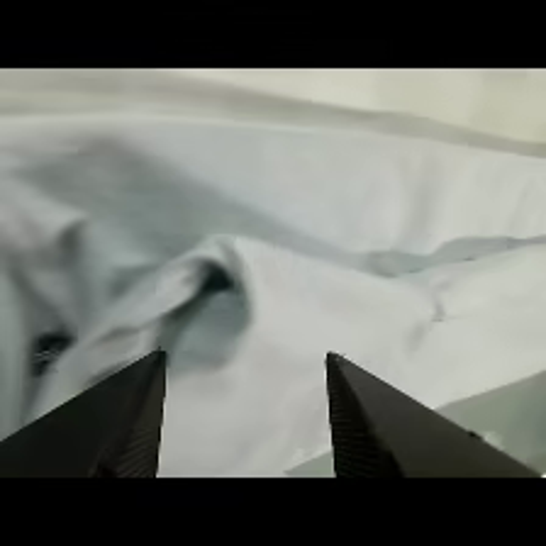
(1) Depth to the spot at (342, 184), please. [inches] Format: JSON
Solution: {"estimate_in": 10.5}
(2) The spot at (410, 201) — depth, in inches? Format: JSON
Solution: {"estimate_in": 11.9}
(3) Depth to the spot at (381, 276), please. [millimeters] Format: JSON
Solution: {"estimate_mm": 317}
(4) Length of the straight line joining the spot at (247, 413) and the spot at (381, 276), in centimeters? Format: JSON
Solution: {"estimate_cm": 10.2}
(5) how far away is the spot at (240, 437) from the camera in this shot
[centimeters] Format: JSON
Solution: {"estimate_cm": 30.3}
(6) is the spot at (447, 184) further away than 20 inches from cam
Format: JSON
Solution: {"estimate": false}
